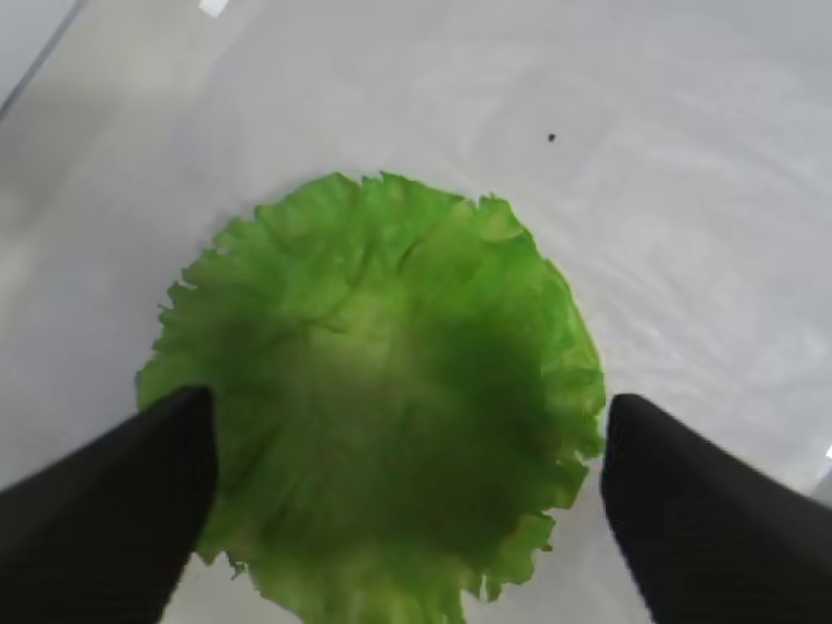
distance from fingertips to the bright green ruffled lettuce leaf seen at (376, 403): 44 mm
